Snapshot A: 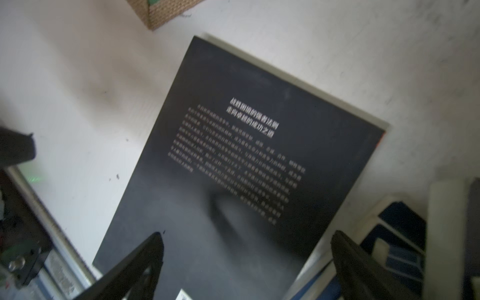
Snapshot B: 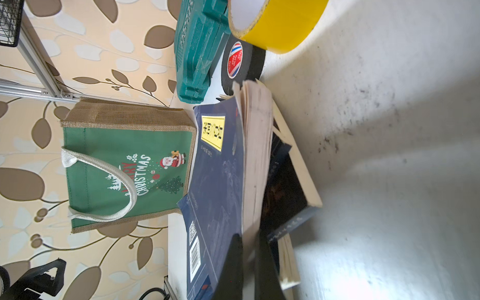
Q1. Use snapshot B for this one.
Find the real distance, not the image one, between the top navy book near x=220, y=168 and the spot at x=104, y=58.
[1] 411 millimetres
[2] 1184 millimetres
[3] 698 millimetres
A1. 3

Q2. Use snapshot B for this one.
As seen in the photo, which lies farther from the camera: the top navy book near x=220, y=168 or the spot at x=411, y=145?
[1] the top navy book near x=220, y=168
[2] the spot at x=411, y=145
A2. 1

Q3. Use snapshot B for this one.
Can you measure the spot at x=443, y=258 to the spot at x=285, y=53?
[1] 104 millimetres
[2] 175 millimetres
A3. 2

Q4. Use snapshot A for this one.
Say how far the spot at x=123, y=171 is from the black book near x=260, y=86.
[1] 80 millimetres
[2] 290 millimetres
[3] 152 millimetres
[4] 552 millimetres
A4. 3

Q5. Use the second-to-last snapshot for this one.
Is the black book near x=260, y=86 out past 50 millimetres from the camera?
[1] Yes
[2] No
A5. 1

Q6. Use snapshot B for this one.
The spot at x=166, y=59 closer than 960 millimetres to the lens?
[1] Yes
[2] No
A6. 1

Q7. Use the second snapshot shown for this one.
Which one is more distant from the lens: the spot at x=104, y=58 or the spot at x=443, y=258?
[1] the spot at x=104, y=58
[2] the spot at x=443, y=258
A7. 1

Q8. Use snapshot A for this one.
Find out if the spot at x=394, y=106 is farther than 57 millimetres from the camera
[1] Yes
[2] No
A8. 1

